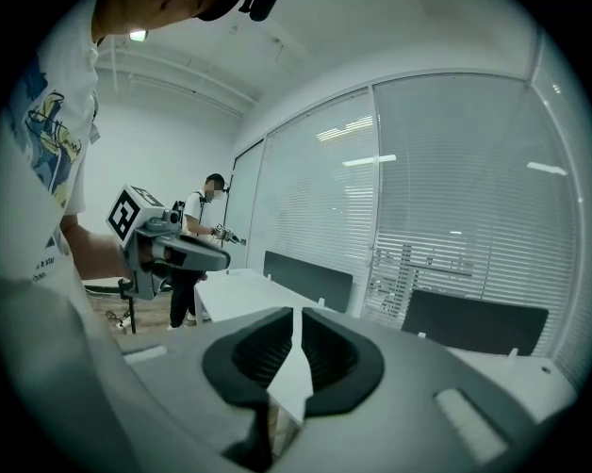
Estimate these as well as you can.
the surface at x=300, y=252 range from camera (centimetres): 101
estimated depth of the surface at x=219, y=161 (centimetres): 216
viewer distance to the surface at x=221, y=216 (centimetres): 213
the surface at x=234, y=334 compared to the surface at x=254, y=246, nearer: surface at x=234, y=334
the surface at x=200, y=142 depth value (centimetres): 191
